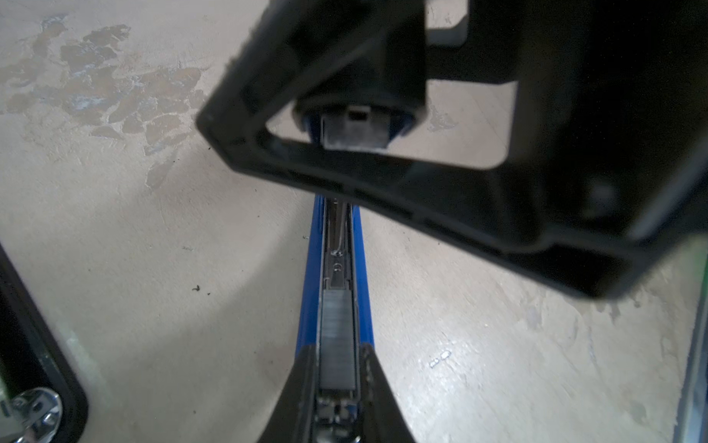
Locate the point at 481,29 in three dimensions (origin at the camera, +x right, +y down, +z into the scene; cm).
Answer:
(3.8, -5.4, 7.8)

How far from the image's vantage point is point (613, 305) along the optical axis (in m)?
0.218

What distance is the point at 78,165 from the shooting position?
0.562 ft

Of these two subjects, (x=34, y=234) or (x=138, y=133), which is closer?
(x=34, y=234)

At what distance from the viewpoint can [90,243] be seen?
0.514 ft

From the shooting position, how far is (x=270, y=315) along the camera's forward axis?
0.165 metres

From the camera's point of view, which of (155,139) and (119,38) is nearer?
(155,139)

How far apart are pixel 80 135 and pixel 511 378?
34.9cm

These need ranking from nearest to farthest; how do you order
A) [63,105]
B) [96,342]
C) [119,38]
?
[96,342], [63,105], [119,38]

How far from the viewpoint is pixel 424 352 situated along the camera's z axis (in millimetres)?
177

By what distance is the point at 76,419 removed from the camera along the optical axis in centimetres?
12.5

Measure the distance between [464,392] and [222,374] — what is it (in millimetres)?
150

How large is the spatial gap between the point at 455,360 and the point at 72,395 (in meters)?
0.220

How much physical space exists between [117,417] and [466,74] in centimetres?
22.4

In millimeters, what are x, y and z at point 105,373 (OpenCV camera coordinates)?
(-140, 80, 138)

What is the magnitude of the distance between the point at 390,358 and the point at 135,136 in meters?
0.242

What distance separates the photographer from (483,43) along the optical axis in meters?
0.081

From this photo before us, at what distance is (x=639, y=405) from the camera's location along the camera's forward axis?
19.4cm

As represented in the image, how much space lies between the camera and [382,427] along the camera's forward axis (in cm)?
5.6

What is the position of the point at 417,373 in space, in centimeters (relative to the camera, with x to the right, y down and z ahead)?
(3.9, 9.0, 17.2)

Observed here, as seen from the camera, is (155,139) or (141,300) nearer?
(141,300)

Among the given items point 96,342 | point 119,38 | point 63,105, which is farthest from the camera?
point 119,38

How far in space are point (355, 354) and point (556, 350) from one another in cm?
18.8
